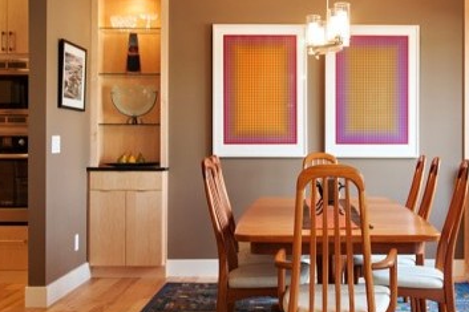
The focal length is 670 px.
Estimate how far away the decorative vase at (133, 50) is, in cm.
568.4
